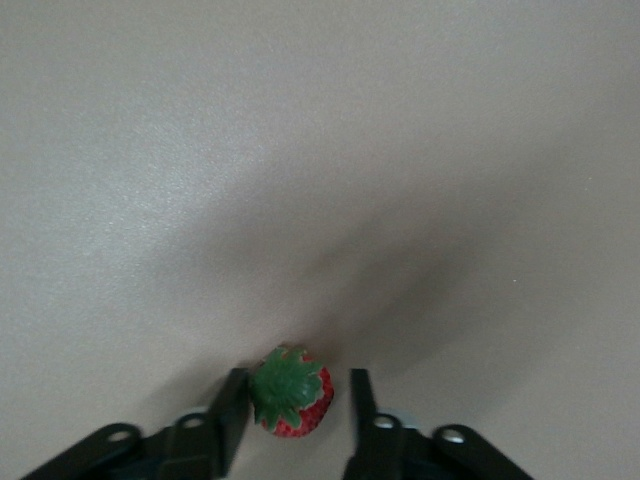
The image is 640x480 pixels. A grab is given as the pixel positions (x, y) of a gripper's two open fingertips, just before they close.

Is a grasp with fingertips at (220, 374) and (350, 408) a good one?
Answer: Yes

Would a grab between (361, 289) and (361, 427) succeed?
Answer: No

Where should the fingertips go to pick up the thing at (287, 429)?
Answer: [[221, 393], [354, 370]]

